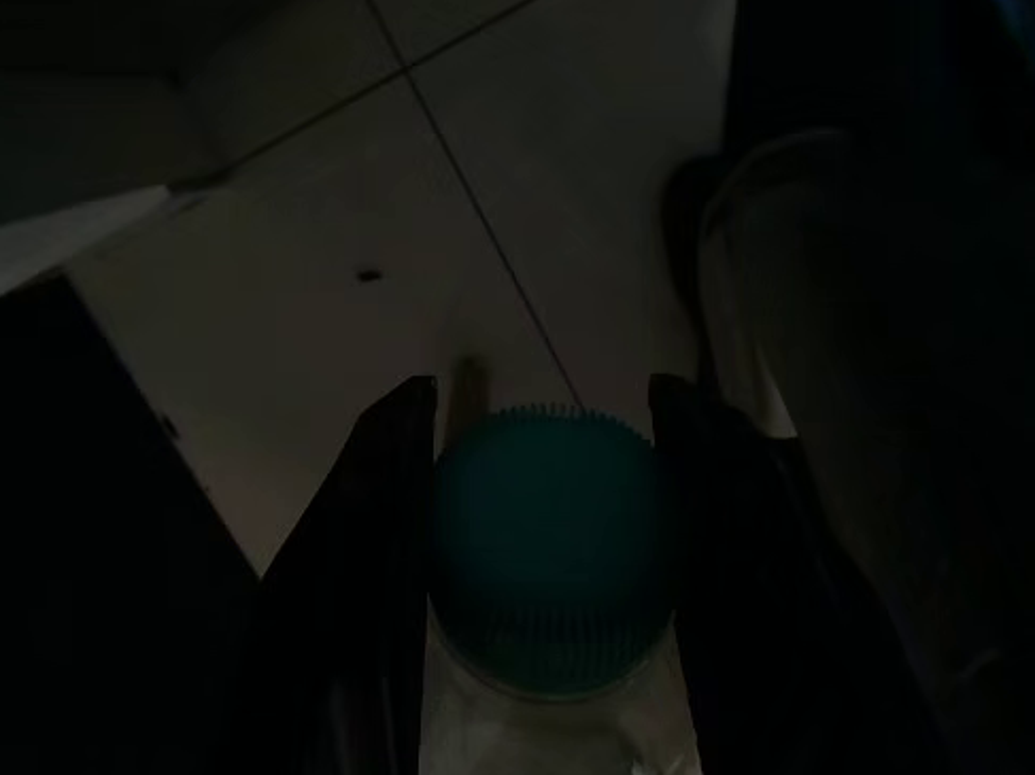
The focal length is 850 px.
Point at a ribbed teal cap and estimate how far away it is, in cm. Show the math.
Position in the image: (553, 504)
Opposite edges: (547, 695), (556, 408)
Size in pixels = sqrt((556 - 547)^2 + (695 - 408)^2) = 287 px
Physical size ≈ 3.0 cm
Depth = focal length * physical size / size in pixels = 850 * 3.0 / 287 = 8.9 cm
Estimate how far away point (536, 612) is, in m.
0.08
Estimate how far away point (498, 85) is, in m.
0.57
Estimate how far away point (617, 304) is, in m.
0.61
